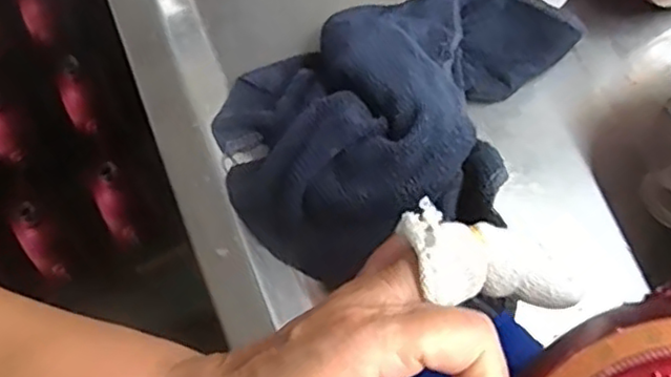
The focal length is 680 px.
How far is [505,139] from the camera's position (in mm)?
367

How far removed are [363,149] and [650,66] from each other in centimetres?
19.5

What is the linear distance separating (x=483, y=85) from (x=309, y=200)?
4.65 inches

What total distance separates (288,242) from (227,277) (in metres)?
0.034

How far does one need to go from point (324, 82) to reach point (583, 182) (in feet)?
0.488

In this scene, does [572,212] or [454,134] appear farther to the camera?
[572,212]

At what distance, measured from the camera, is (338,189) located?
0.318 metres

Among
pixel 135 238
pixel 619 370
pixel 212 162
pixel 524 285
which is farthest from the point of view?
pixel 135 238

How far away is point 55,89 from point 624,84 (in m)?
0.711

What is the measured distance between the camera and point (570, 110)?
380 millimetres

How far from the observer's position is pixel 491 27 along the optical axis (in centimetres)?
38.7

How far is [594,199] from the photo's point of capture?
1.189 ft

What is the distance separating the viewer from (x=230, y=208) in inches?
13.37

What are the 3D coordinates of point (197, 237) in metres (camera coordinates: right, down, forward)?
(-0.067, 0.024, 0.334)

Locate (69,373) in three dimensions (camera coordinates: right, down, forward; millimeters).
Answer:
(-93, 65, 241)

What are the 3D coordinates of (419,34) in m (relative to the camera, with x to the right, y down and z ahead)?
(0.044, -0.080, 0.354)

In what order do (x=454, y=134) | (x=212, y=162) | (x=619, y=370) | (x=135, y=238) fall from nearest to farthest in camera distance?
(x=619, y=370)
(x=454, y=134)
(x=212, y=162)
(x=135, y=238)

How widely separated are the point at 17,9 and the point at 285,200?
0.728 meters

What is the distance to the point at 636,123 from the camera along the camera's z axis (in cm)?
38.2

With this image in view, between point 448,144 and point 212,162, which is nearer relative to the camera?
point 448,144

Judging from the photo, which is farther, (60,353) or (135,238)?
(135,238)

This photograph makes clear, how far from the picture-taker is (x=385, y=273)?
245 mm

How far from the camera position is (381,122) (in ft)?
1.015
